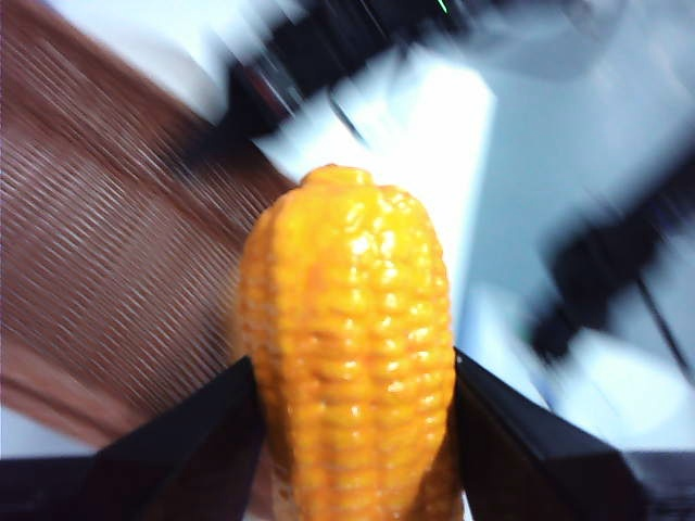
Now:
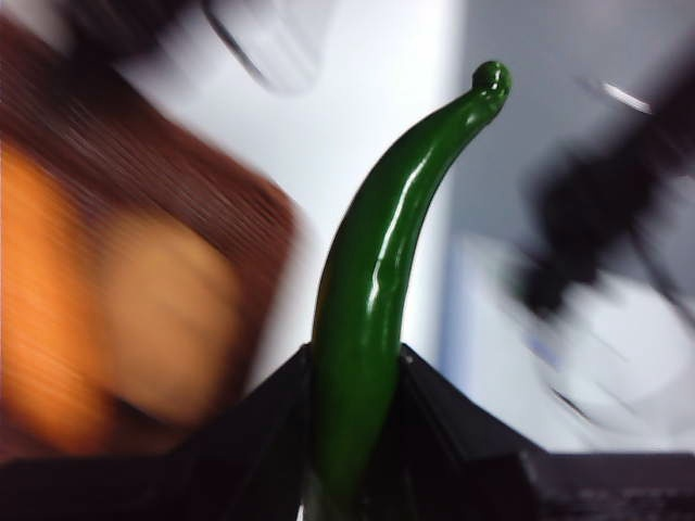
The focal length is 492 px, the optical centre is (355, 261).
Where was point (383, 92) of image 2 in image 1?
[423, 155]
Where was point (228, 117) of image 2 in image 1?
[295, 152]
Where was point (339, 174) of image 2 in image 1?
hidden
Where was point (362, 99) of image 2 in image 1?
[405, 157]
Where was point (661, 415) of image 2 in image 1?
hidden
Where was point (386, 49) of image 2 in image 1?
[427, 122]
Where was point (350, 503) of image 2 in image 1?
moved
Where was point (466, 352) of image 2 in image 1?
hidden
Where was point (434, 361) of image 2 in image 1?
hidden
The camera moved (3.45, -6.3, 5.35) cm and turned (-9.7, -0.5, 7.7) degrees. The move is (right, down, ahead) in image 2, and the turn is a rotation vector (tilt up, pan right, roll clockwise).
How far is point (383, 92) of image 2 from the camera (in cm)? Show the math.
Same point in image 1: (423, 155)
Lens distortion: small
With the camera's turn undone = (423, 155) rotated by (9.7, 0.5, -7.7) degrees = (410, 55)
Shift in y = 55 - 92 = -37 px
Pixels from centre = 55 - 261 = -206 px
Depth = (focal length * move down - pixels from centre * move ahead) / shift = (492 * (-6.3) - (-206) * 5.35) / (-37) = (-3099.6 - (-1102.1)) / (-37) = -1997.5 / (-37) = 54.0 cm
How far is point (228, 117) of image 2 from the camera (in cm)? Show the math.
Same point in image 1: (295, 152)
Lens distortion: small
With the camera's turn undone = (295, 152) rotated by (9.7, 0.5, -7.7) degrees = (276, 70)
Shift in x = 276 - 228 = 48 px
Pixels from centre = 276 - 355 = -79 px
Depth = (focal length * move right - pixels from centre * move ahead) / shift = (492 * 3.45 - (-79) * 5.35) / 48 = (1697.4 - (-422.65)) / 48 = 2120.05 / 48 = 44.2 cm
